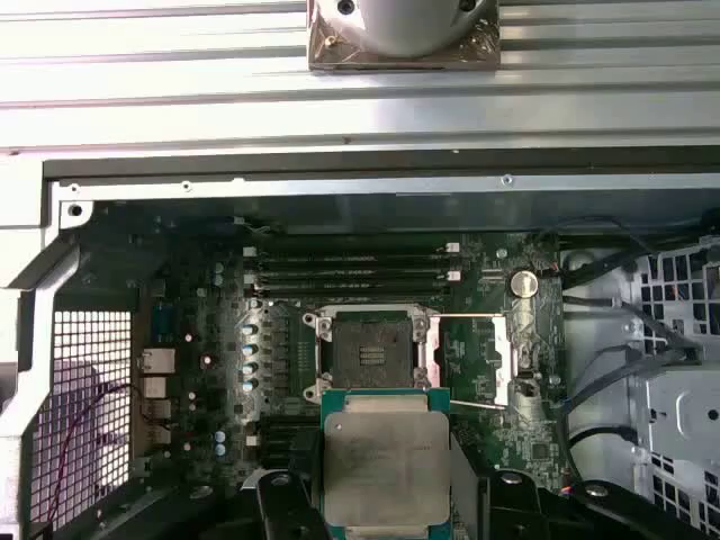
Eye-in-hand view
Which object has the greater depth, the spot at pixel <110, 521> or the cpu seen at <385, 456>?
The spot at pixel <110, 521>
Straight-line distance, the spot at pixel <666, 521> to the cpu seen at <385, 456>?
8.3 centimetres
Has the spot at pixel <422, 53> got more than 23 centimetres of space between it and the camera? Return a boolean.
True
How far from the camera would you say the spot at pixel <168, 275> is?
33.8 centimetres
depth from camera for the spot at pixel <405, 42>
34.4 centimetres
